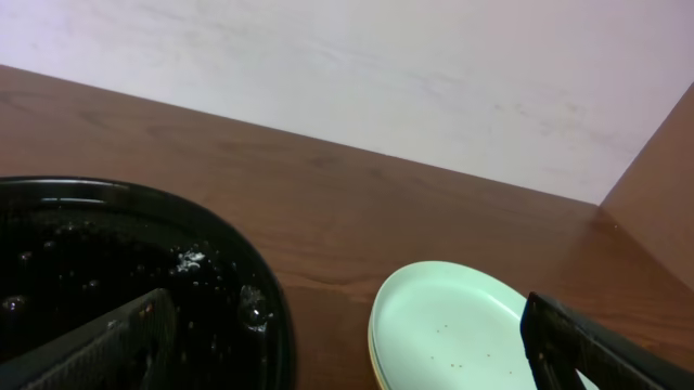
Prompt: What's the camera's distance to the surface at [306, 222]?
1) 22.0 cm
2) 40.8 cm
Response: 2

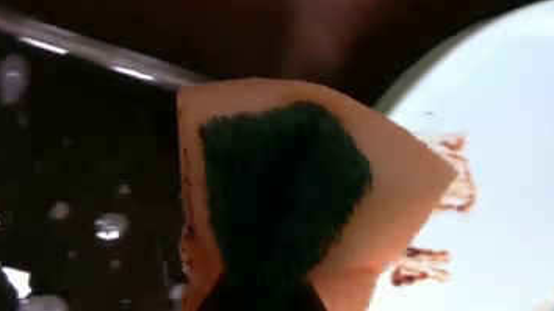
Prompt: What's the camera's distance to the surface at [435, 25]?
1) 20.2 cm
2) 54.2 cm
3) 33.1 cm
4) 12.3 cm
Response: 1

